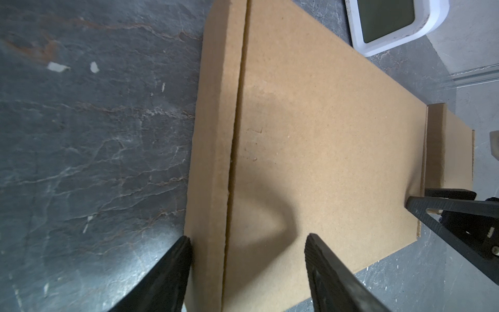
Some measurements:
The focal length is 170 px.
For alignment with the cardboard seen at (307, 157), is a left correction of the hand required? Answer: no
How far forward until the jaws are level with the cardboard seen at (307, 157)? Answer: 3.0 centimetres
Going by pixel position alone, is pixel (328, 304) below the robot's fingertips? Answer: yes
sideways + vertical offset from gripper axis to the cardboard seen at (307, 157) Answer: right: 3.7 centimetres and up: 3.5 centimetres
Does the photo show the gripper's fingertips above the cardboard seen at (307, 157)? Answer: no
